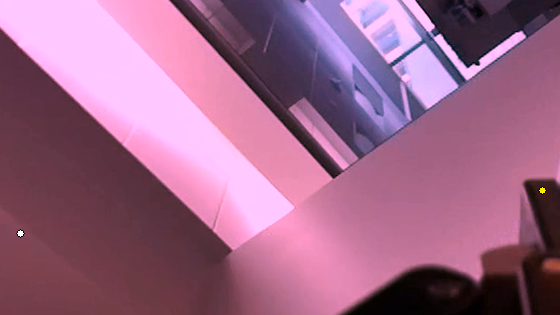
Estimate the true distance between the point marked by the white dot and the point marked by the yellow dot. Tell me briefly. It's about 2.25 m.
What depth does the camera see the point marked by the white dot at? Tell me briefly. Maybe 2.28 m.
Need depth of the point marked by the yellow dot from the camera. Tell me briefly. Its depth is about 0.15 m.
